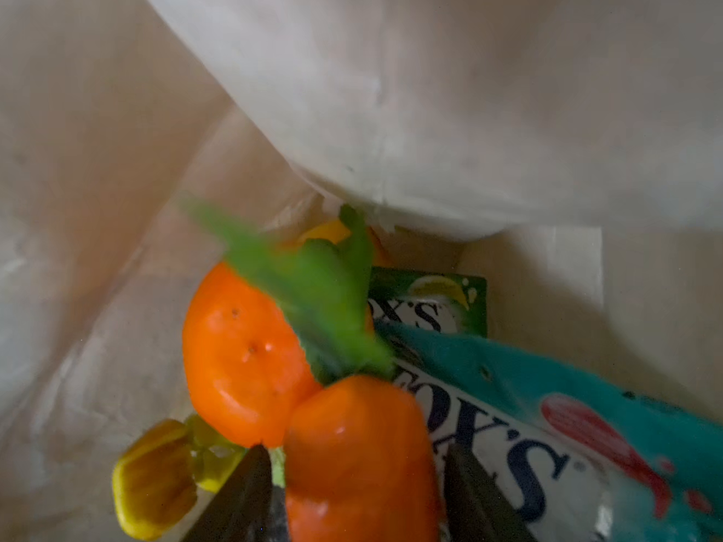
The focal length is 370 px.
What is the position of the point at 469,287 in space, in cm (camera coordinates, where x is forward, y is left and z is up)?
(18.1, -5.3, -0.7)

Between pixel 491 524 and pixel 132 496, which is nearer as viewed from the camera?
pixel 491 524

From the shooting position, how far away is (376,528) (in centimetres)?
8.1

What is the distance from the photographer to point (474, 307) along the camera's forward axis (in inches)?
6.93

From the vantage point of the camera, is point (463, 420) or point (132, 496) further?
point (132, 496)

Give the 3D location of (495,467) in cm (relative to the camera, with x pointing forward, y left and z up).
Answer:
(9.4, -3.3, -4.5)

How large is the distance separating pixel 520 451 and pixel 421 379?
0.113 ft

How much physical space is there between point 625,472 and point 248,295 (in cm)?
10.4

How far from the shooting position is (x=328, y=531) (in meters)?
0.08

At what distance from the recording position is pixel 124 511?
128 millimetres

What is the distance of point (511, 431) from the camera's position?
9.8 cm

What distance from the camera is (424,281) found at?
18.2 cm

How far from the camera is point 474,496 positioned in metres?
0.08

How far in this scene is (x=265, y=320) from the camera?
4.57 inches

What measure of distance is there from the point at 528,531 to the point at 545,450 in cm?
2.4

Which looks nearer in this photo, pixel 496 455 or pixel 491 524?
pixel 491 524

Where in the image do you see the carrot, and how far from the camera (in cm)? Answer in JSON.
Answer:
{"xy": [360, 505], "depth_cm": 8.1}
